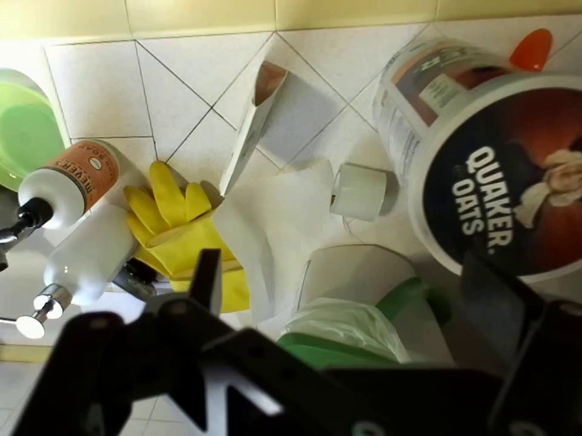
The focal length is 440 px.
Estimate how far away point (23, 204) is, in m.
0.45
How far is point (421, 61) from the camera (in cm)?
37.3
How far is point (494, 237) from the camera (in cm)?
27.7
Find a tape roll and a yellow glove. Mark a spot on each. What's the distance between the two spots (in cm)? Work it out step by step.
Tape roll: at (361, 182), depth ≈ 47.8 cm
Yellow glove: at (167, 218), depth ≈ 53.8 cm
Gap across the image ≈ 22.4 cm
Depth gap = 53.8 − 47.8 = 6.0 cm
Distance = √(gap across the image² + depth gap²) = √(22.4² + 6.0²) = 23.2 cm
